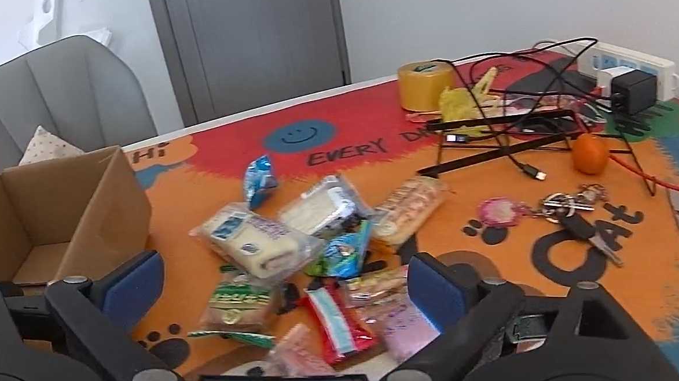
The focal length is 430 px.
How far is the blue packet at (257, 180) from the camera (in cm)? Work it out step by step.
Physical size: about 4.1 cm
Opposite edges: (251, 162), (264, 200)
Size in the image = sqrt((264 - 251)^2 + (200 - 162)^2) = 40 px
Depth = focal length * physical size / size in the image = 430 * 4.1 / 40 = 44.1 cm
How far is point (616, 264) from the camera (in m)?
0.258
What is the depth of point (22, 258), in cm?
39.5
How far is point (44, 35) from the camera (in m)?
1.651
